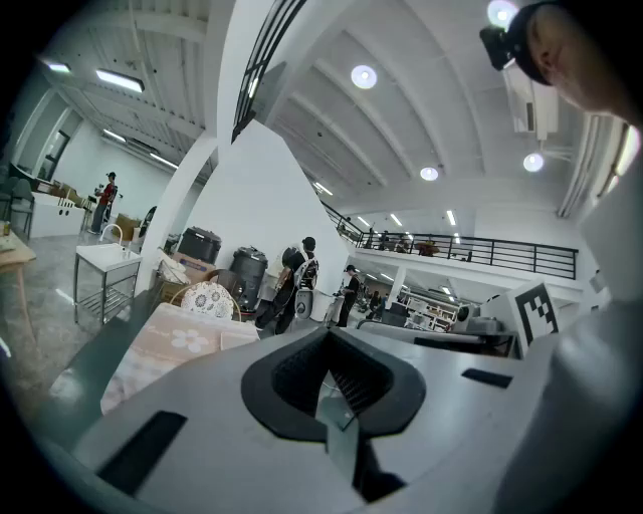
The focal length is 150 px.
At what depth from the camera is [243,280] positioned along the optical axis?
2.055 m

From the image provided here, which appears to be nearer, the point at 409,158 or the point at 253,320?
the point at 253,320

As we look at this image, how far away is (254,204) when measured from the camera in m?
2.776

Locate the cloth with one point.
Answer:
(167, 341)

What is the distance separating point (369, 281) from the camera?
844.3 cm

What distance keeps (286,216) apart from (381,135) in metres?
4.310

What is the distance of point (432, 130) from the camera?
2976 mm

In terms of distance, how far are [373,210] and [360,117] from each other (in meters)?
3.946

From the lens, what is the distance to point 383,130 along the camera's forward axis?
3758 mm

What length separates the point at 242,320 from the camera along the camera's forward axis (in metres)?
2.002

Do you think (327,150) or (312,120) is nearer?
(312,120)

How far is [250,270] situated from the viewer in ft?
7.249

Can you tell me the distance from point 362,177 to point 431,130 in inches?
145.35

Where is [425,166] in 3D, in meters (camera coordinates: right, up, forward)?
(3.729, 3.252, 4.470)

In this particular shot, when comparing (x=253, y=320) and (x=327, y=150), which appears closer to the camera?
(x=253, y=320)

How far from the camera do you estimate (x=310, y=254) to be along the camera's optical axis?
216.0cm

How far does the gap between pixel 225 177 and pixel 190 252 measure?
5.225 ft

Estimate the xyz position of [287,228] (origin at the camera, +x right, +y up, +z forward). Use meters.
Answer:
(-0.783, 0.580, 3.250)
